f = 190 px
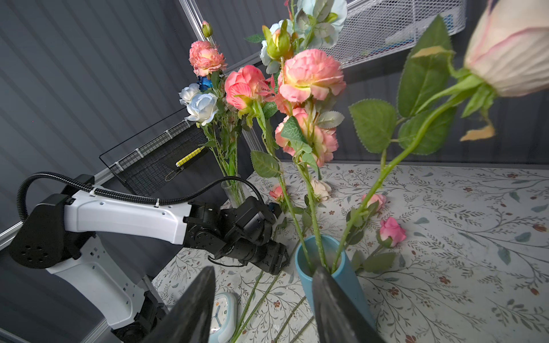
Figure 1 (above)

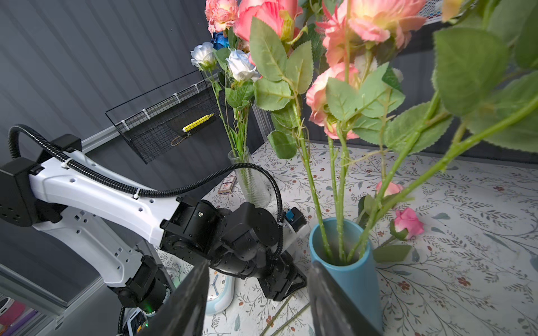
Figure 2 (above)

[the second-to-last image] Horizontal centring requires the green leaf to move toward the left.
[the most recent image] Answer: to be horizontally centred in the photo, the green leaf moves left.
